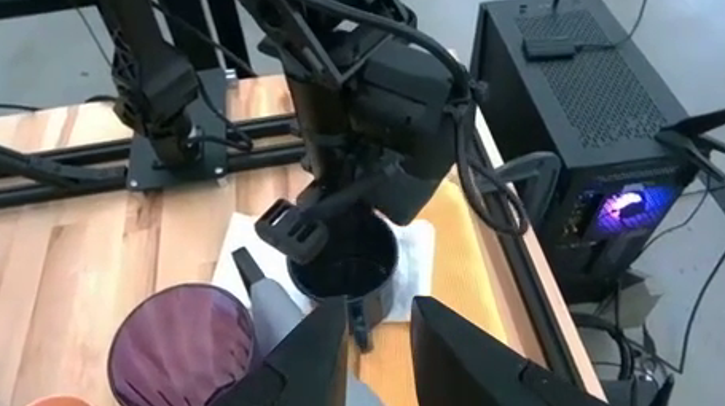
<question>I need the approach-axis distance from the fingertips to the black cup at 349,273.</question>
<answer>34.8 cm</answer>
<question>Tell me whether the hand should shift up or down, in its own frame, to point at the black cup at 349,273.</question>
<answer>down</answer>
